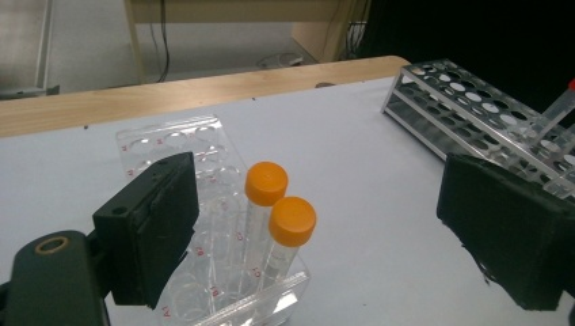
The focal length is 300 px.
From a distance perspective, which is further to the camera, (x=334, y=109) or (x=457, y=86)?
(x=334, y=109)

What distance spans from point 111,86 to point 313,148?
1521 mm

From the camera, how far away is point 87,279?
5.1cm

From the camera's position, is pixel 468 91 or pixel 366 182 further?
pixel 468 91

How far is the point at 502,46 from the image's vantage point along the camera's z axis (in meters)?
0.941

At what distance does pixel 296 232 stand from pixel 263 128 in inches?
9.78

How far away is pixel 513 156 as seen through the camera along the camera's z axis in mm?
314

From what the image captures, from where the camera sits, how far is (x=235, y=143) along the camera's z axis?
335 mm

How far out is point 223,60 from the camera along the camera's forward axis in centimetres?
185.1

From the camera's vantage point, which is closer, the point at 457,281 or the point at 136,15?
the point at 457,281

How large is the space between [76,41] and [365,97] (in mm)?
1987

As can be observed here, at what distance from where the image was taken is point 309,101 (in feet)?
1.381

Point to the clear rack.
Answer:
(204, 169)

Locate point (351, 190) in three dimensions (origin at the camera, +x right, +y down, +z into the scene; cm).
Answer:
(6.9, 2.9, 31.3)

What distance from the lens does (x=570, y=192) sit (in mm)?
276

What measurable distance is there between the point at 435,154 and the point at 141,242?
1.271ft

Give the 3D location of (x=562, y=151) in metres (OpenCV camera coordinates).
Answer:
(0.278, -0.012, 0.296)

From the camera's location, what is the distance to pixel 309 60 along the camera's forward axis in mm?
2031
